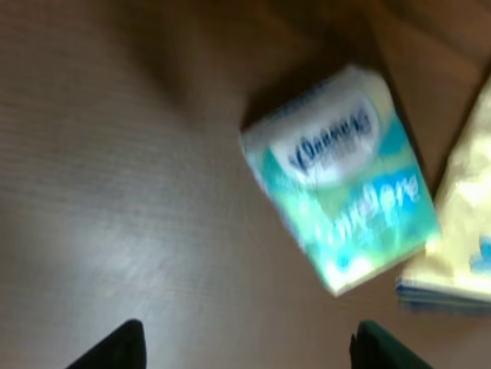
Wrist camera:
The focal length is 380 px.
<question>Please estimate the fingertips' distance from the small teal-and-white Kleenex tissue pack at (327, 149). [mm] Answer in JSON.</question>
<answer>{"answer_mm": 66}</answer>
